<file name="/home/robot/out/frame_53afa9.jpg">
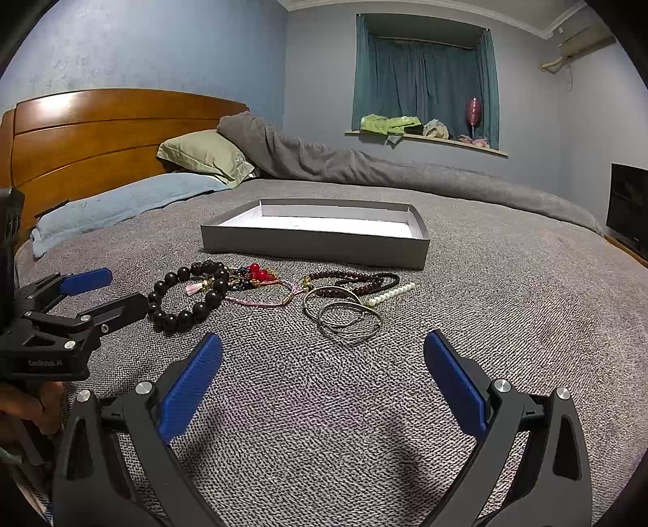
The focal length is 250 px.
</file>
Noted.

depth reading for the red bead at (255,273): 23.3 cm
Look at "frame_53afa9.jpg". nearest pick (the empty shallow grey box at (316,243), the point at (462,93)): The empty shallow grey box at (316,243)
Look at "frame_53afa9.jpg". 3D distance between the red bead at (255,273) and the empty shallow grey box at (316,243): 8.2 cm
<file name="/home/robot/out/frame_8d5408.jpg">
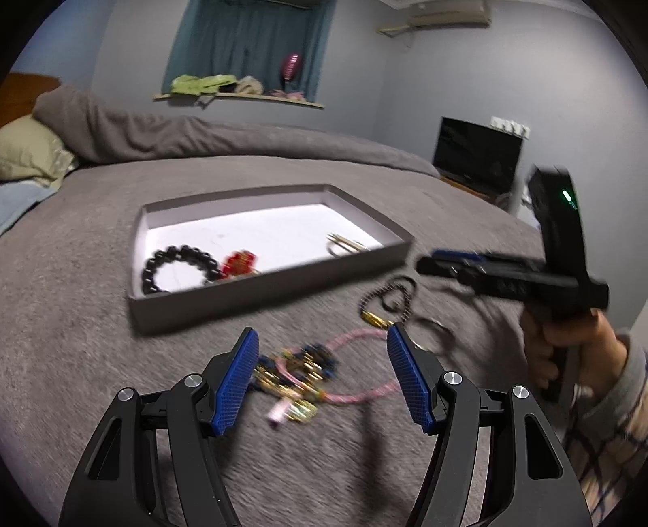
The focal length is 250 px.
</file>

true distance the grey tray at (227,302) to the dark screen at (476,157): 189.9 cm
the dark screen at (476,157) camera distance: 142.5 cm
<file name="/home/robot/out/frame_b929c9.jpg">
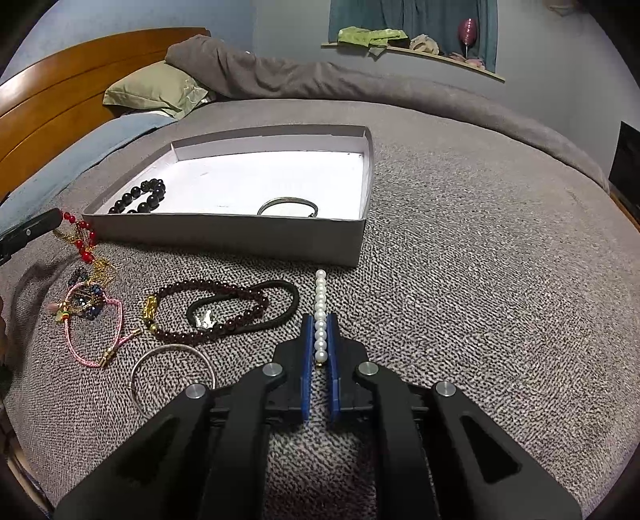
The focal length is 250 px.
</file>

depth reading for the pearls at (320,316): 11.8 cm
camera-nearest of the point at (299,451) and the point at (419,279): The point at (299,451)
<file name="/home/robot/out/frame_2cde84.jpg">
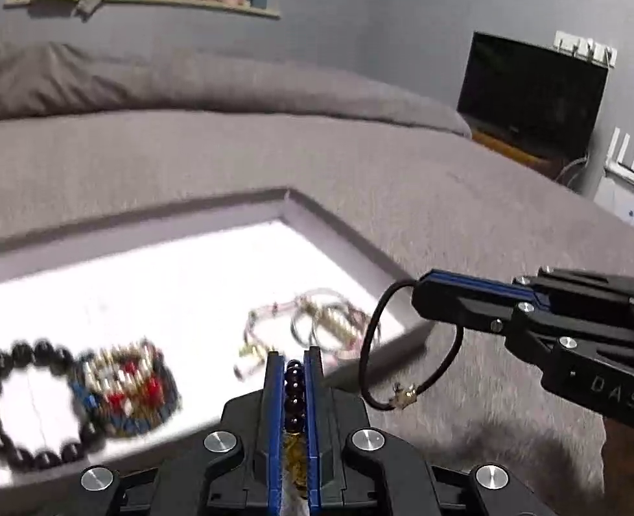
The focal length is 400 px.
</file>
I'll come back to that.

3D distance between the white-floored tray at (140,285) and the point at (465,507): 26.0 cm
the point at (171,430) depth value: 18.1 cm
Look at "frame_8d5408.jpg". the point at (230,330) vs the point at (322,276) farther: The point at (322,276)
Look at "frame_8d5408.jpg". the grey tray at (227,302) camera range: 17.3 cm
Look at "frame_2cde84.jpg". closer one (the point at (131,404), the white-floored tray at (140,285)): The point at (131,404)
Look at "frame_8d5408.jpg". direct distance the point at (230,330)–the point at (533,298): 21.6 cm
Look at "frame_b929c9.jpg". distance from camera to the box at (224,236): 14.9 cm
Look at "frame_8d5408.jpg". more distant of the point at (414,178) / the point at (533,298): The point at (414,178)
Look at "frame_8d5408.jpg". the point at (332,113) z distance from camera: 225.2 cm
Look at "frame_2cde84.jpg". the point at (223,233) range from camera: 34.8 cm
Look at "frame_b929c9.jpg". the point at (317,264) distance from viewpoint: 15.4 cm
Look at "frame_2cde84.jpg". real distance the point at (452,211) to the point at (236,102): 53.8 cm
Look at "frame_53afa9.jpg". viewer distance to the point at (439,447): 9.8 cm
